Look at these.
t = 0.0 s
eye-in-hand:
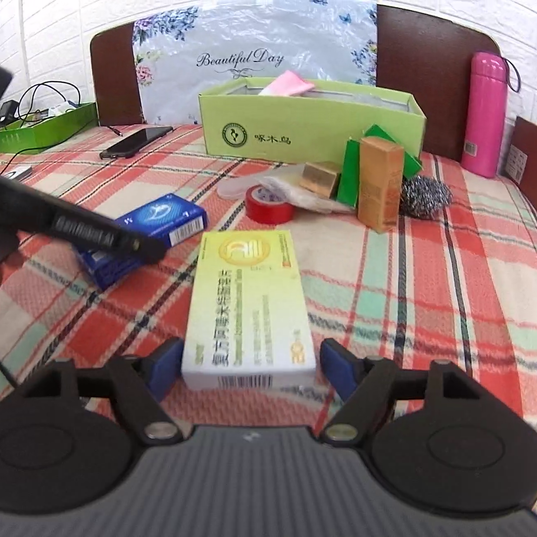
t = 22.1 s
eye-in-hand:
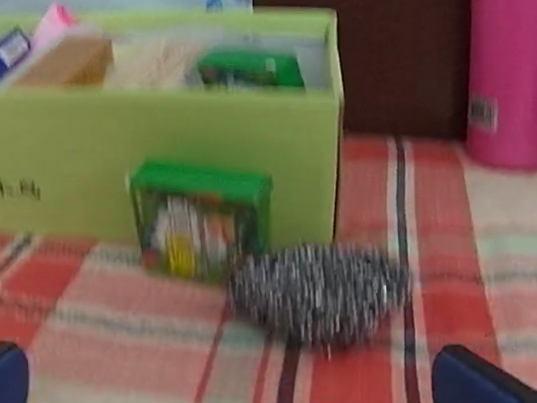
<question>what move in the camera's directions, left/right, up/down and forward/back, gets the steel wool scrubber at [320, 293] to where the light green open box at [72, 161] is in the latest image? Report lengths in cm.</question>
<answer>Left 11.5 centimeters, up 5.6 centimeters, forward 6.6 centimeters.</answer>
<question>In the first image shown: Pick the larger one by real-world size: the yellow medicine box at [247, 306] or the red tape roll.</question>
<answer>The yellow medicine box.</answer>
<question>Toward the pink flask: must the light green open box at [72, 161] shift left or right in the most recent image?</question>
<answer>Right.</answer>
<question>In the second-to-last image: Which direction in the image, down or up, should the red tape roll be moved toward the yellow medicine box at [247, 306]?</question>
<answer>Down.</answer>
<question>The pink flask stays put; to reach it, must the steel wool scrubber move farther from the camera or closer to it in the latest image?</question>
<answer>Farther.</answer>
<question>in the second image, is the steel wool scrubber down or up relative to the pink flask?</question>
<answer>Down.</answer>
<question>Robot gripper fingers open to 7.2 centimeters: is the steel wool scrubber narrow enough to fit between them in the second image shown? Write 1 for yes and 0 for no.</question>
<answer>1</answer>
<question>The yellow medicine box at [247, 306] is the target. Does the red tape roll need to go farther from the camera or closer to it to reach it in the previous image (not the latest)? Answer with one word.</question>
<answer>Closer.</answer>
